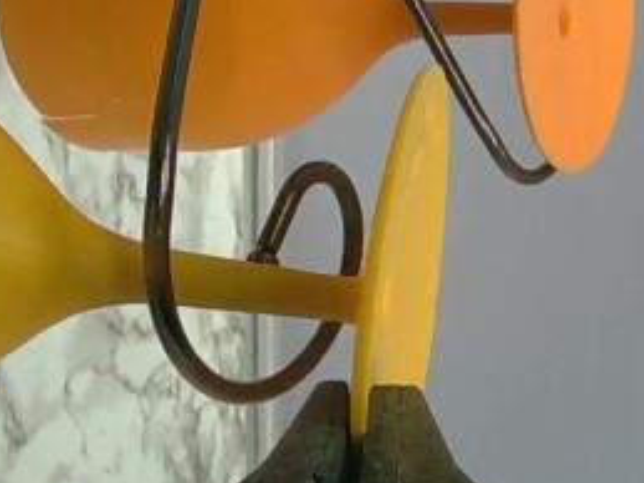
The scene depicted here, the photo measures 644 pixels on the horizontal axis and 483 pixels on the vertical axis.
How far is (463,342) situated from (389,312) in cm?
49.7

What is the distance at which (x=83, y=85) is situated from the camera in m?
0.289

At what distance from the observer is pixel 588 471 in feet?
1.956

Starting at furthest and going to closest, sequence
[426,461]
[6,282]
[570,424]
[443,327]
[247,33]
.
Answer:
1. [443,327]
2. [570,424]
3. [247,33]
4. [6,282]
5. [426,461]

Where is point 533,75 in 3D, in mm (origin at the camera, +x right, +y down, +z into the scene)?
(49, -38, 224)

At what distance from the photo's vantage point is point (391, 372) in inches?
6.08

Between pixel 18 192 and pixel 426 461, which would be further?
pixel 18 192

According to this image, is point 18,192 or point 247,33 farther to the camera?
point 247,33

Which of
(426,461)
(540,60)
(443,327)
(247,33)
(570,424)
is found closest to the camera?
(426,461)

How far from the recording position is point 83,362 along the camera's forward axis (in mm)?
580

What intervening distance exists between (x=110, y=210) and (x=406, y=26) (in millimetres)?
341

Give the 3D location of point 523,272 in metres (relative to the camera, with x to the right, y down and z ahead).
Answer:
(0.125, 0.019, 0.600)

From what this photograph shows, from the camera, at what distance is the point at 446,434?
2.152 ft

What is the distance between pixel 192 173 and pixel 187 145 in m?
0.332

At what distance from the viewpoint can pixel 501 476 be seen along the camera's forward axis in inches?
25.02

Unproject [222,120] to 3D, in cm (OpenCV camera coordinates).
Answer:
(-2.8, -3.5, 28.9)

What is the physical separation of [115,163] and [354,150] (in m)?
0.165

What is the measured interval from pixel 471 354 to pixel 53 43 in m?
0.407

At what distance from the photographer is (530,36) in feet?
0.727

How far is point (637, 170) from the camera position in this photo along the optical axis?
0.546 metres

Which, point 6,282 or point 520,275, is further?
point 520,275

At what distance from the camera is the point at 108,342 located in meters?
0.594

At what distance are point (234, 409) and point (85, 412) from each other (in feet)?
0.451
